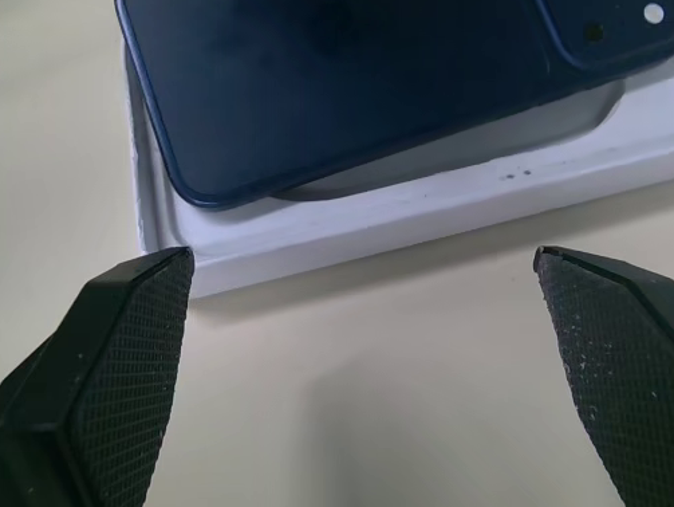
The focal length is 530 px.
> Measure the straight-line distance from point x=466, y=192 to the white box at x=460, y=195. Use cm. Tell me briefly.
Point x=466, y=192 and the white box at x=460, y=195 sit about 0.2 centimetres from each other.
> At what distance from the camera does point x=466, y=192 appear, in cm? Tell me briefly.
Along the camera's viewing axis, point x=466, y=192 is 15.4 centimetres out.
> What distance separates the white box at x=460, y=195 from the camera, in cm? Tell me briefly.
The distance between the lens and the white box at x=460, y=195 is 15.3 centimetres.
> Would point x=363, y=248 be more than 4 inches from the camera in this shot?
Yes.
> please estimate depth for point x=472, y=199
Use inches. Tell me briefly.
The camera is separated from point x=472, y=199 by 6.0 inches.
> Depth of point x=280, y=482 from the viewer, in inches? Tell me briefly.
From the lens, point x=280, y=482 is about 5.1 inches away.
